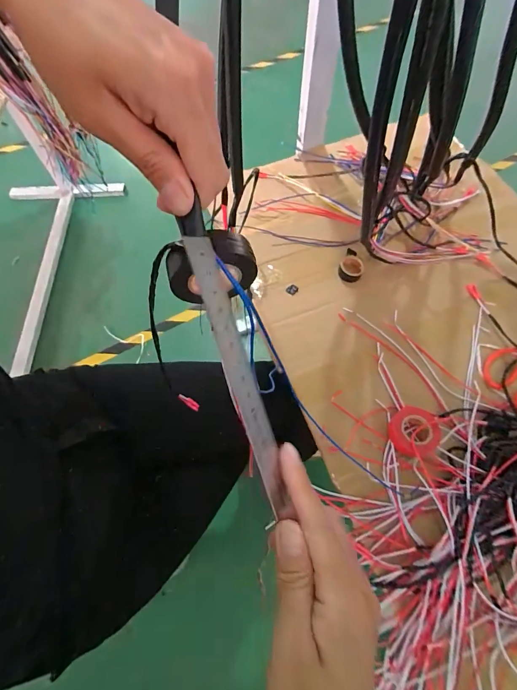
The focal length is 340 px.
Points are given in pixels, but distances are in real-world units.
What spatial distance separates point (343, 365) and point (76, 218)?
1.352 metres

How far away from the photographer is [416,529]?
0.384 m

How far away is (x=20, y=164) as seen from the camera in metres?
1.455

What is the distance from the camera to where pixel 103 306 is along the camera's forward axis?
1.222 metres

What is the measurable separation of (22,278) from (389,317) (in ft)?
4.409

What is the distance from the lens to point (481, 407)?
44.5cm

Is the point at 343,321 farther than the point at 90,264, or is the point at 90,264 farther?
the point at 90,264

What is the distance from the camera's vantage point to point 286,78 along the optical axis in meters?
1.722

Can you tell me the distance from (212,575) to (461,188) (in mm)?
1173

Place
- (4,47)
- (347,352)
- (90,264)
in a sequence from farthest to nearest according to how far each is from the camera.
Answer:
(90,264)
(4,47)
(347,352)

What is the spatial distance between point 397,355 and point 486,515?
208 millimetres

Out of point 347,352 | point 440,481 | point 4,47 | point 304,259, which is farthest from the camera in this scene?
point 4,47

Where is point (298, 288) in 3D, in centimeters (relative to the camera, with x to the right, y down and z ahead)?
(6.1, -8.6, 51.4)

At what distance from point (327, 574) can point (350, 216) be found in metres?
0.529

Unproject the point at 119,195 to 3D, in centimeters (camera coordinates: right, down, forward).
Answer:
(-58.1, -62.3, 141.2)

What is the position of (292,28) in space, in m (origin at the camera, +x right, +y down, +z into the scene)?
(0.177, -1.651, 1.764)

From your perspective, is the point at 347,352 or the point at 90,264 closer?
the point at 347,352

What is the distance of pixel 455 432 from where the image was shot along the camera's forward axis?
432 mm

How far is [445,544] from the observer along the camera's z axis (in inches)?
14.52

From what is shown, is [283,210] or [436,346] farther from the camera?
[283,210]

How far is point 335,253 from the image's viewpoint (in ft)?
1.760

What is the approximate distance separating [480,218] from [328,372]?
36.8 cm

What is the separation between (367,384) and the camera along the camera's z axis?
0.457 meters
